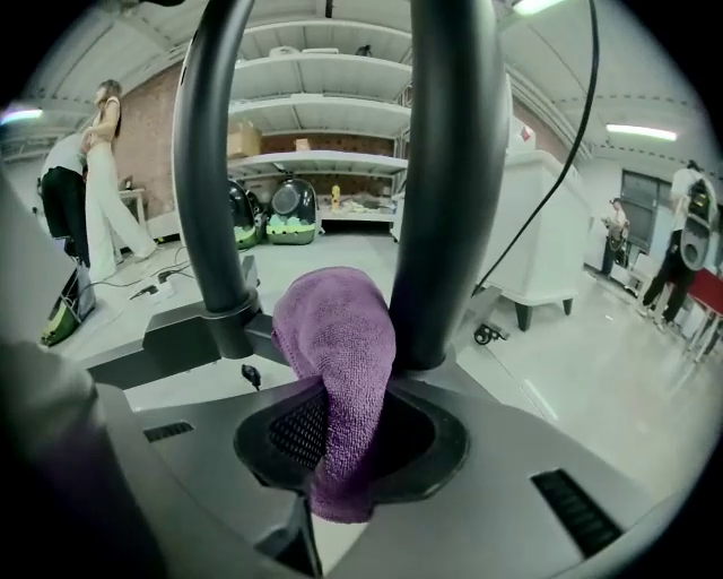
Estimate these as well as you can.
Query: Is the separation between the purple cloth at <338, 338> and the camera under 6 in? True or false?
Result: true
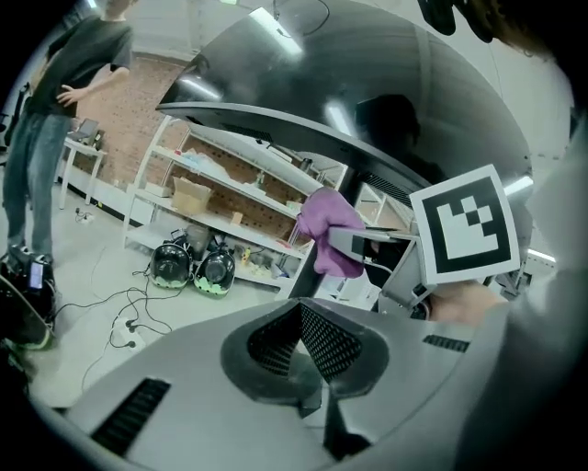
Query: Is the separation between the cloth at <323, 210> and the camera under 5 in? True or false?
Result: false
